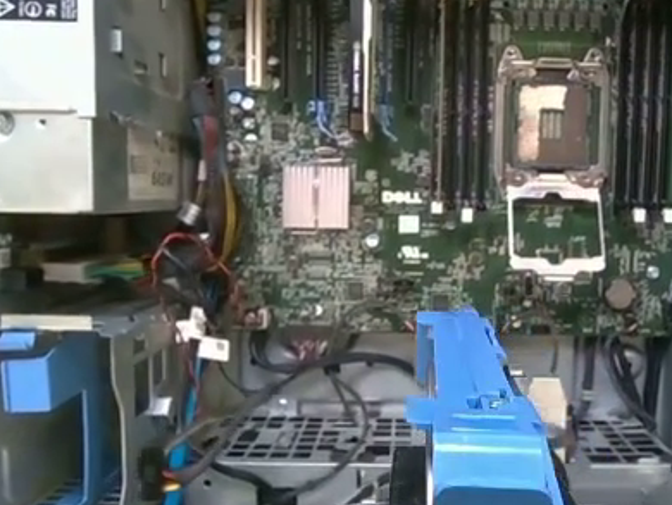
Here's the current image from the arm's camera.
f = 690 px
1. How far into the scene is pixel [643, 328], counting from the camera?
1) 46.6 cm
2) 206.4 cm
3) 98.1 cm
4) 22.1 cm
1)
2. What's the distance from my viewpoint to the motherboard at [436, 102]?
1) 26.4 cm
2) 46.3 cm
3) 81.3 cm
2)
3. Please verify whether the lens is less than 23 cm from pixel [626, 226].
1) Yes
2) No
2)
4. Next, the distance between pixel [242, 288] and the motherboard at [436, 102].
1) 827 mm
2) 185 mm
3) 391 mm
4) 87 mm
2)
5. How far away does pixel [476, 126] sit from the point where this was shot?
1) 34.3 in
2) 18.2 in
2)
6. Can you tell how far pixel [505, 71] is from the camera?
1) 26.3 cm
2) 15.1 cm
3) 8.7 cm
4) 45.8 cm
4)
